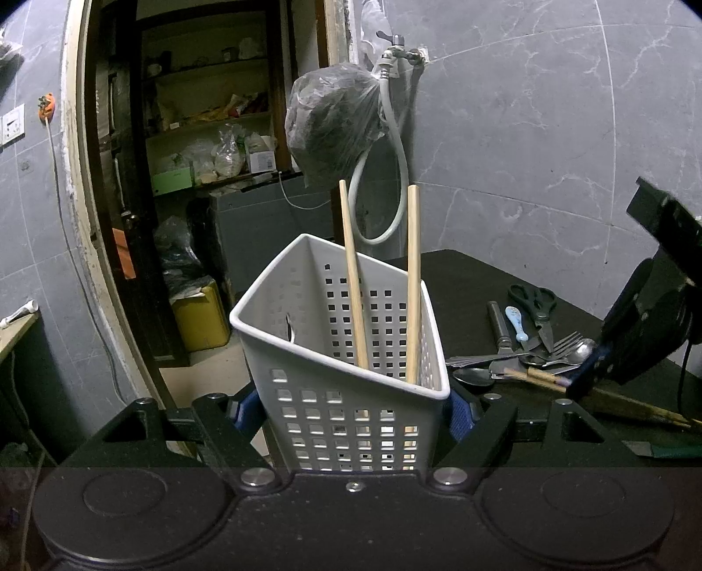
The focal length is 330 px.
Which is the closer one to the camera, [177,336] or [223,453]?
[223,453]

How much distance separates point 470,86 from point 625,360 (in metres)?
0.575

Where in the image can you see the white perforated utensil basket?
(337, 352)

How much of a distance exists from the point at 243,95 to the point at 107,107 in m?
0.868

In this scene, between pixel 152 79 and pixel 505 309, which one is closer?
pixel 505 309

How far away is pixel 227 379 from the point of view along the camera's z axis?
1.481 meters

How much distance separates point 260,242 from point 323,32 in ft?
2.517

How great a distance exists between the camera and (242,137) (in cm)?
175.2

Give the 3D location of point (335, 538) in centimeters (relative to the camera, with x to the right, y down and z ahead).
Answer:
(-0.4, 3.9, 4.5)

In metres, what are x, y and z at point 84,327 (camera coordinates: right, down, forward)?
(-0.747, 0.062, 0.666)

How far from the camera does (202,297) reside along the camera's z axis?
5.139ft

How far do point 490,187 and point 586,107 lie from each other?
265mm

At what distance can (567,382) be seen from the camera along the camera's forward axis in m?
0.277

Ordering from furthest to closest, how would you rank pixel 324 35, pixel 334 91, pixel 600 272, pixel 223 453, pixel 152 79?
pixel 152 79
pixel 324 35
pixel 334 91
pixel 600 272
pixel 223 453

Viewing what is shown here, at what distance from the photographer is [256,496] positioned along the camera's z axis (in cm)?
5.4

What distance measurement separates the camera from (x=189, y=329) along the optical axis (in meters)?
1.607

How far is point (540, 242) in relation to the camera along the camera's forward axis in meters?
0.497

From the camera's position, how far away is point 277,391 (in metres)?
0.119
